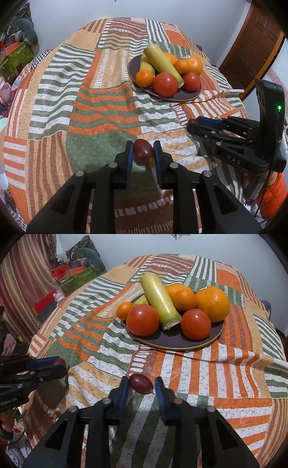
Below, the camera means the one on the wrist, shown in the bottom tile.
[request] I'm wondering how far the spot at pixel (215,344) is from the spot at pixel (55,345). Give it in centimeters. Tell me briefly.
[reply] It's about 28.6cm.
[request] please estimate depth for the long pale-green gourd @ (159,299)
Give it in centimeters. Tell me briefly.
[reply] Approximately 15.9cm.
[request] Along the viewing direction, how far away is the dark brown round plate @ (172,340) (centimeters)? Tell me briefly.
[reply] It's roughly 16.1cm from the lens.
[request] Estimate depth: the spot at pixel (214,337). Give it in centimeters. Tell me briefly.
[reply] It's 13.5cm away.
